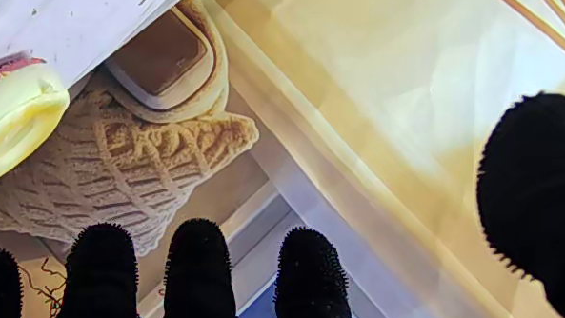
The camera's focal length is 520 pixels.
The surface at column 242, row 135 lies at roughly 556 mm from the camera.
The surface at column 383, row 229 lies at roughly 582 mm from the camera.
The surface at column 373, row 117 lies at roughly 610 mm from the camera.
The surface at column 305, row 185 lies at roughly 567 mm from the camera.
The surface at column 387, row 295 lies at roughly 567 mm from the camera.
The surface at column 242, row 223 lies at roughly 540 mm from the camera.
